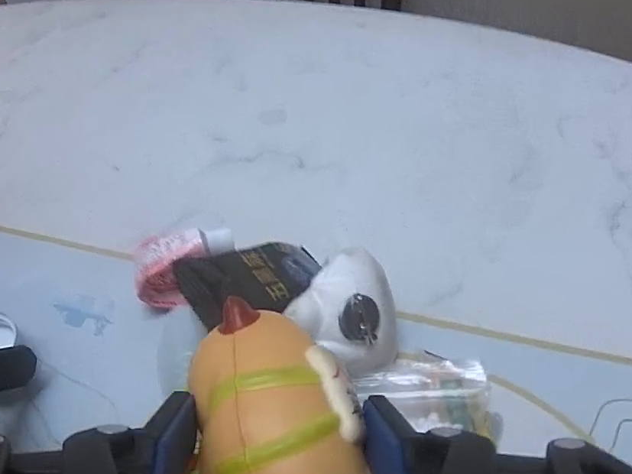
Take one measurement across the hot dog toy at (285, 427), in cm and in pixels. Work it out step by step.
Real span ≈ 3.8 cm
Edge pixels: (199, 441), (359, 415)
Span in pixels = √((359 − 199)² + (441 − 415)²) = 162 px
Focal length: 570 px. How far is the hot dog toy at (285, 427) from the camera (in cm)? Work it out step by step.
Distance from the camera = focal length × real span / span in pixels = 570 × 3.8 / 162 = 13.4 cm
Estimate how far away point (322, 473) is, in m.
0.120
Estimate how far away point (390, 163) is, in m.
0.323
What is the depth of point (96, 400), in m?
0.242
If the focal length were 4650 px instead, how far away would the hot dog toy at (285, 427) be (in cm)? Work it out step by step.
Distance from the camera = focal length × real span / span in pixels = 4650 × 3.8 / 162 = 109.1 cm
